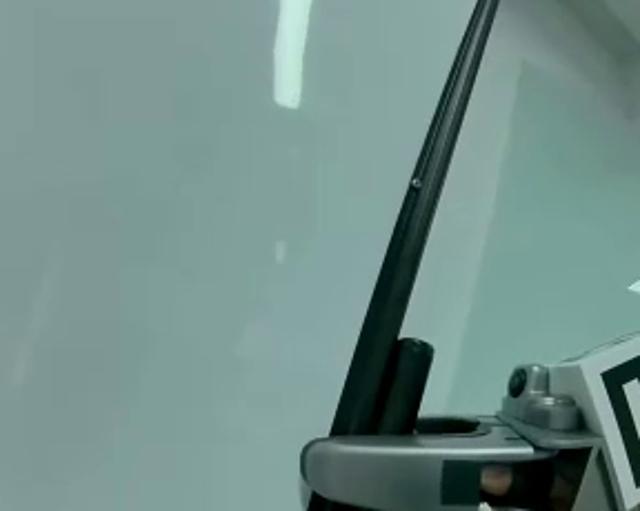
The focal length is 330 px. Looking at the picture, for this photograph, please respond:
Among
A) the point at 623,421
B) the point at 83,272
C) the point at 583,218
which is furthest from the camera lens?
the point at 583,218

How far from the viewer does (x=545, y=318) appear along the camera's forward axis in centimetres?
68.3

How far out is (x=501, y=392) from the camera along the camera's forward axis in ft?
2.039

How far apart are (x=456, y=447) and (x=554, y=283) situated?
79.8 cm

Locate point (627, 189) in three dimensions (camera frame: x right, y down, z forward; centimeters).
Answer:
(94.1, -28.7, 83.8)

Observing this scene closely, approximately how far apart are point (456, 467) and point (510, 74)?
1252 mm

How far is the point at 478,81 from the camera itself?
961 millimetres

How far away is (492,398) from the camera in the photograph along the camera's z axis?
24.28 inches

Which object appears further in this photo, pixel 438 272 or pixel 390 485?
pixel 438 272

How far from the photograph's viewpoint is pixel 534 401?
13.0 cm

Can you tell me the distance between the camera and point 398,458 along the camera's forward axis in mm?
116

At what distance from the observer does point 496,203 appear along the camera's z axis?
79.9 centimetres

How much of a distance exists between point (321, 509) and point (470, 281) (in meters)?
0.693

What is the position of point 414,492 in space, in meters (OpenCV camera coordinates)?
(0.036, 0.095, 0.109)

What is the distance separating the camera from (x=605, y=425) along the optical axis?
0.088 m

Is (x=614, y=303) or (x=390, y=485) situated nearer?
(x=390, y=485)

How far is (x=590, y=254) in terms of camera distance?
2.453 feet

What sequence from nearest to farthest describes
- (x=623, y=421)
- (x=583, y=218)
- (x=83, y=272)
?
(x=623, y=421), (x=83, y=272), (x=583, y=218)

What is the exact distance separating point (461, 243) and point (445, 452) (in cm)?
70.8

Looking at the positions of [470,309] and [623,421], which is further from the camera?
[470,309]

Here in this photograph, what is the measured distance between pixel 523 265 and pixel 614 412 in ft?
2.443

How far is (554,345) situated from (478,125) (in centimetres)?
62.7

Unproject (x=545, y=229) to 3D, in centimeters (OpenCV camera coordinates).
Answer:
(57.0, -9.9, 77.2)
